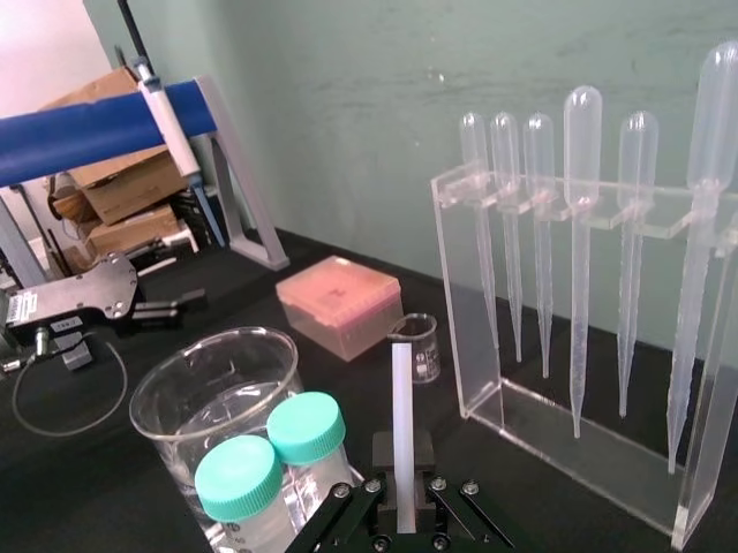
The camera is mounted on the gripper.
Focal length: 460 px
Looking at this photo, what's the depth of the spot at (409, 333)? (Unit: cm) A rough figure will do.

I'd say 41cm.

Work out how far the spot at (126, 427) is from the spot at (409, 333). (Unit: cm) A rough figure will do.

28cm or so.

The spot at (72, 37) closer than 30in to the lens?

no

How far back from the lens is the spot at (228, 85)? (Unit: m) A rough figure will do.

I'd estimate 1.33m.

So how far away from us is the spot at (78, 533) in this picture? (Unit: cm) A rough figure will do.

About 32cm from the camera.

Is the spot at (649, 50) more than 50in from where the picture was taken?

no

